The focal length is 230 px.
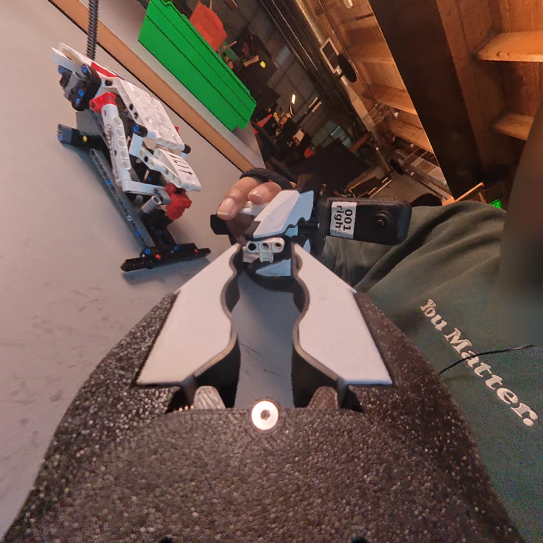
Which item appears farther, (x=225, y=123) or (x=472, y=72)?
(x=472, y=72)

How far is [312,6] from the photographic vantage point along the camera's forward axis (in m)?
4.761

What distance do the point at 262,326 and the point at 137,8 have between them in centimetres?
109.3

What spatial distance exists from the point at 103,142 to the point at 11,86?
0.309 feet

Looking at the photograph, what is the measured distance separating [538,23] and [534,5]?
0.617ft

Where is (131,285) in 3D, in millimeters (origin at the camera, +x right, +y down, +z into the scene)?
(-112, 11, 183)

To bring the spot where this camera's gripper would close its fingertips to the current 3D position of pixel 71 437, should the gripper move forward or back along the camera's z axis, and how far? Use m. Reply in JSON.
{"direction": "back", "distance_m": 0.101}

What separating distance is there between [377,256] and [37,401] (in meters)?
0.425

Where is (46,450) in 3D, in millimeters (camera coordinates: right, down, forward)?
(-102, 81, 103)

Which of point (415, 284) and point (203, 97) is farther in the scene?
point (203, 97)

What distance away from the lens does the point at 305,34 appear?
4.798 meters

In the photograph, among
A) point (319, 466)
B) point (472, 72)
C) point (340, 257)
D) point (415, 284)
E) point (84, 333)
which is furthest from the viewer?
point (472, 72)

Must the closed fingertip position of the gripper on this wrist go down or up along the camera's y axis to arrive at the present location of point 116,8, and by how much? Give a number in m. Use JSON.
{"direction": "up", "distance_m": 0.608}

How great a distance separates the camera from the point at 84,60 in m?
0.189

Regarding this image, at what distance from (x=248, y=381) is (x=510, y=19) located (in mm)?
4906

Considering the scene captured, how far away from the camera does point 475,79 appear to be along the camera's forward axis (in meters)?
3.269

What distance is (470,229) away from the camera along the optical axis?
32.4 centimetres

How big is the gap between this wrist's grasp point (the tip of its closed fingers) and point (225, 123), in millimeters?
640

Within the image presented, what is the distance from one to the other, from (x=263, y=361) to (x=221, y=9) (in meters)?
5.554

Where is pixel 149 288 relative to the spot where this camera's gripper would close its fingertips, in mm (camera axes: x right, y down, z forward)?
(-103, 29, 40)

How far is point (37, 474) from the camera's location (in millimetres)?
97

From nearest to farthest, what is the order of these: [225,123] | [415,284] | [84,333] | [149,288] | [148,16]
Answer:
1. [84,333]
2. [149,288]
3. [415,284]
4. [148,16]
5. [225,123]

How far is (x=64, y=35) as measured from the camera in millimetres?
350

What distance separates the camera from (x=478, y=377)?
22.5 cm

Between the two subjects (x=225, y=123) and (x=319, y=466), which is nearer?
(x=319, y=466)

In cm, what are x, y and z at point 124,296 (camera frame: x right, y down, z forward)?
(-11.1, 1.9, 17.3)

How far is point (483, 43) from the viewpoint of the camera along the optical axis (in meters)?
3.049
